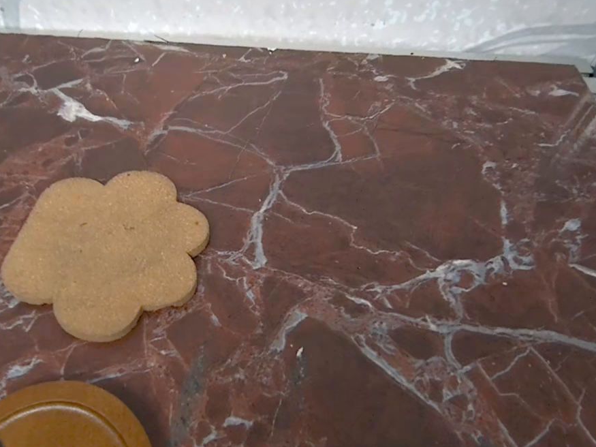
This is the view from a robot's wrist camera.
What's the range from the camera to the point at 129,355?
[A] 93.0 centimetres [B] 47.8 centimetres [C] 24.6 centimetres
C
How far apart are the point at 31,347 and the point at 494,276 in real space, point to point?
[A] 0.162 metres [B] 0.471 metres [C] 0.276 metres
C
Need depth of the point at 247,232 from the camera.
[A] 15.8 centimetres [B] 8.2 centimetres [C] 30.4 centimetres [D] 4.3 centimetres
C
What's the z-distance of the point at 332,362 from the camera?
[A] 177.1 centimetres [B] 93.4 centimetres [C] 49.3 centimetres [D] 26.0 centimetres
D
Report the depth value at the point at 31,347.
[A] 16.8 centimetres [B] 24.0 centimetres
B
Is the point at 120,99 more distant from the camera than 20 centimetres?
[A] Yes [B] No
A
